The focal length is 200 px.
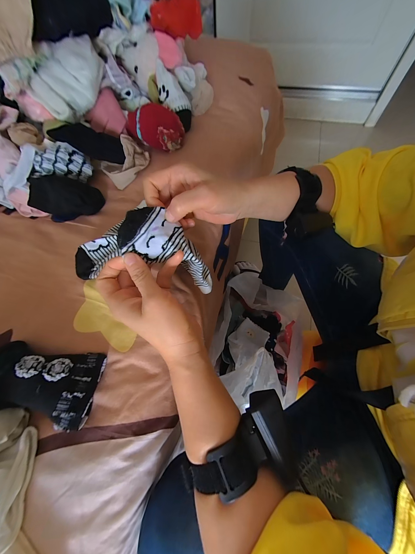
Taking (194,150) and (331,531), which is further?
(194,150)

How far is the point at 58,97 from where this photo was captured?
33.5cm

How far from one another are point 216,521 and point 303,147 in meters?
1.691

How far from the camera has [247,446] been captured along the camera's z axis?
0.602ft

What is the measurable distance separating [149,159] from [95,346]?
33.6cm

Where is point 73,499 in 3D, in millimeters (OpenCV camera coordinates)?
(-129, 214, 193)

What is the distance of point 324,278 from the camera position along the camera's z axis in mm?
409

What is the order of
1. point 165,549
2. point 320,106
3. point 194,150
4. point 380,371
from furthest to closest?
point 320,106, point 194,150, point 380,371, point 165,549

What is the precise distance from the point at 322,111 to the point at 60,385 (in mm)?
1681

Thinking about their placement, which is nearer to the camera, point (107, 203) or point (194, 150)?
point (107, 203)

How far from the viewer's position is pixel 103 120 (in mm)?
372

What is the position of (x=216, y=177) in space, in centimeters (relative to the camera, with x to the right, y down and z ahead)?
(1.0, -10.9, 21.9)

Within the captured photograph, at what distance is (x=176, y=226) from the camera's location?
0.233 meters

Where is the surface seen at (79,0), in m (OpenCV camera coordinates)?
(-0.198, -0.429, 0.311)

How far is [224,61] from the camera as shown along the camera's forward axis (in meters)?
0.492

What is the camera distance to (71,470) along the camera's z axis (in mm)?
200

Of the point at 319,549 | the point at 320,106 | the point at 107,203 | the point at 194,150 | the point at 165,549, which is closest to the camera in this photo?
the point at 319,549

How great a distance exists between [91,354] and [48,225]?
0.812ft

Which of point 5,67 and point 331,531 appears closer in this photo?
point 331,531

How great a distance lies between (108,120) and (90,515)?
54.9cm

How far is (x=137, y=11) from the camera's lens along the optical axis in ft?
1.165

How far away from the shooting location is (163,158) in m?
0.391

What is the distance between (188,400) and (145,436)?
0.095 metres
